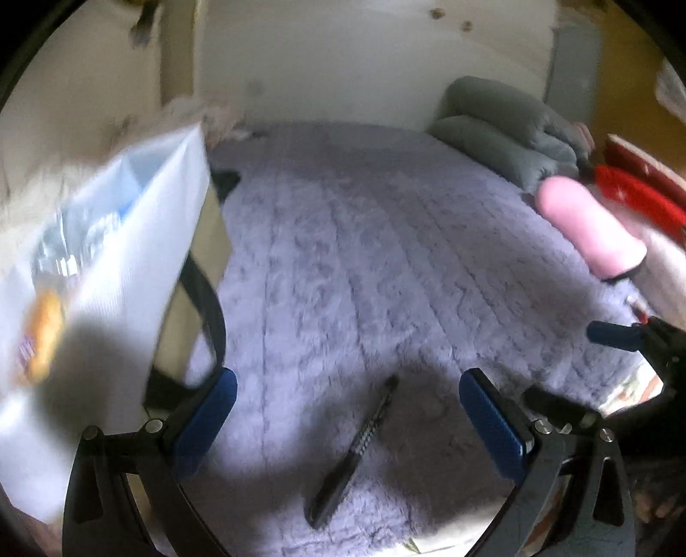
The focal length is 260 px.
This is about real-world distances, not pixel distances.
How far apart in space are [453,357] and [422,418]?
2.75 inches

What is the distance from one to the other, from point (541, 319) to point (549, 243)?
0.30 metres

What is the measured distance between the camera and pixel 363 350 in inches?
8.90

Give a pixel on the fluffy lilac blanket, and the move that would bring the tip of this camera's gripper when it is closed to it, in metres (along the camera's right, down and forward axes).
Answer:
[386, 257], offset (0.048, -0.077, 0.198)

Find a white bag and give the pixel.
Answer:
[107, 257]

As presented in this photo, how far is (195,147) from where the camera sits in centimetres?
17.2

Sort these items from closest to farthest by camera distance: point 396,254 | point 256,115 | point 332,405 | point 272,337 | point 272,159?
1. point 332,405
2. point 272,337
3. point 396,254
4. point 272,159
5. point 256,115

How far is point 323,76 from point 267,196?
34.83 inches

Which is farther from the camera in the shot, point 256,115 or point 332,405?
point 256,115

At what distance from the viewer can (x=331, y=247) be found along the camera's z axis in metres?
0.33

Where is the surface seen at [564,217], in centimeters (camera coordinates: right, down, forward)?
(55.7, -19.3, 49.8)

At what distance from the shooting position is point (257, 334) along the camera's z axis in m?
0.23

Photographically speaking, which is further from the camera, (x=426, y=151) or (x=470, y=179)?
(x=426, y=151)

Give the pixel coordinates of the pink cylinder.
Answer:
(592, 223)

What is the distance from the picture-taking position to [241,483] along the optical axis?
0.445 ft

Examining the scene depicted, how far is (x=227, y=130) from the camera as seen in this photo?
32.11 inches

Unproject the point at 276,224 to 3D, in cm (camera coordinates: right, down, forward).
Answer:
(-10.4, -9.6, 36.4)

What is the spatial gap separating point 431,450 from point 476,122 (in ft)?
3.79

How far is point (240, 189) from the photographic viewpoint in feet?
1.48

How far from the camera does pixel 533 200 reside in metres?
0.64
